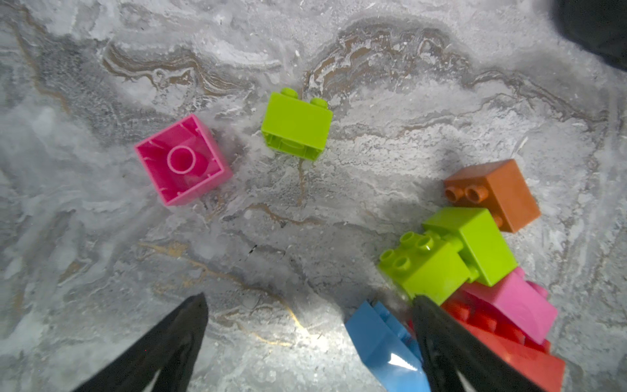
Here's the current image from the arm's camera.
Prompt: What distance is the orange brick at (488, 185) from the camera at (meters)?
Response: Its depth is about 0.113 meters.

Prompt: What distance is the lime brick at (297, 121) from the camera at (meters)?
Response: Its depth is about 0.106 meters.

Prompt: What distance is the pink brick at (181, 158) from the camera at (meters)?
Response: Its depth is about 0.112 meters.

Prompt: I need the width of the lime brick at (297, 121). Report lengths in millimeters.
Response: I'd say 31 millimeters.

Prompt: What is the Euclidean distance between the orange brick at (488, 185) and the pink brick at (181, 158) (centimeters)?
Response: 15.8 centimeters

